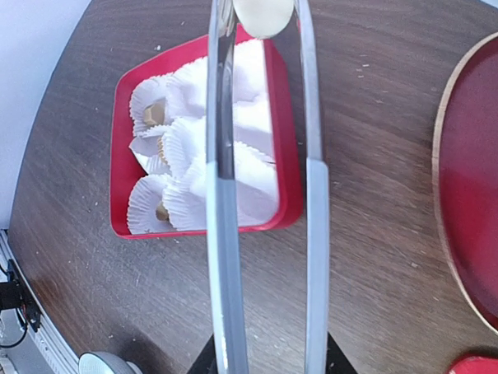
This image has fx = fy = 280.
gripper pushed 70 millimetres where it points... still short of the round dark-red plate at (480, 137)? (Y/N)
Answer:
Y
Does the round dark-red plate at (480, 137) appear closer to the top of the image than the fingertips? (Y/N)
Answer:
Y
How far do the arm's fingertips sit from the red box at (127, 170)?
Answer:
254 millimetres
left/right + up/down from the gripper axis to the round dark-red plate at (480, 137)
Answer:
Right: 185 millimetres and up: 51 millimetres
